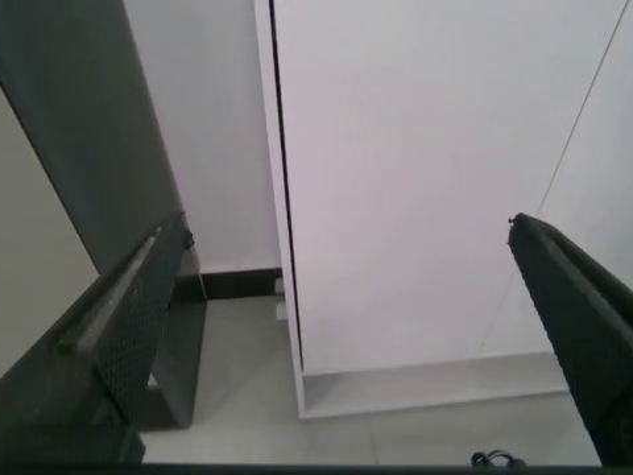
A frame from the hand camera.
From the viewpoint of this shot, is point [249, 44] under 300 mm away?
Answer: No.
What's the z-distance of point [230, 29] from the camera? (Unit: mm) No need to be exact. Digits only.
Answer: 426
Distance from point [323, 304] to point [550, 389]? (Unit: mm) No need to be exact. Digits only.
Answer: 351
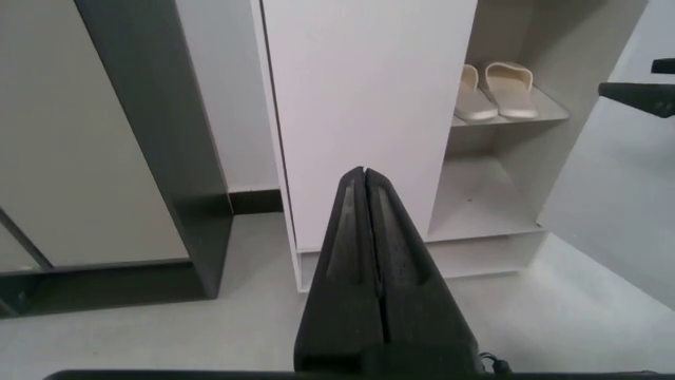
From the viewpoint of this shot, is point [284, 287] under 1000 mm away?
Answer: Yes.
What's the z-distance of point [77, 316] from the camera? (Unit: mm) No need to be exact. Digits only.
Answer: 535
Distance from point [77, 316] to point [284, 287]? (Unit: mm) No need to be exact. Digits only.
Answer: 323
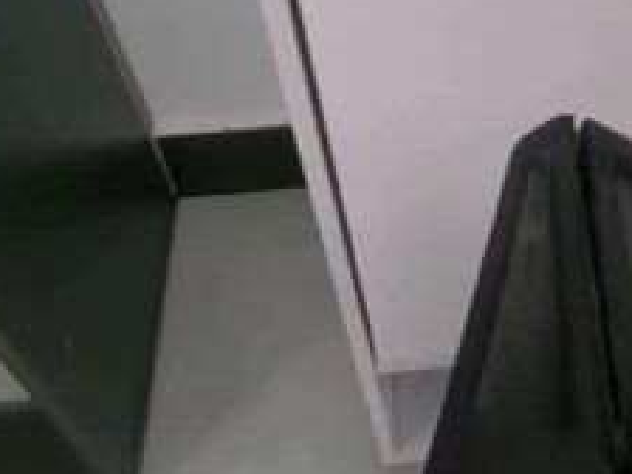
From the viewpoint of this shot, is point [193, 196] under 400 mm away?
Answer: No.
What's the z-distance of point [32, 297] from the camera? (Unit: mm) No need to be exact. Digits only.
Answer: 426
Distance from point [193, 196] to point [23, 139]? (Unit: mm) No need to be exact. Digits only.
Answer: 206
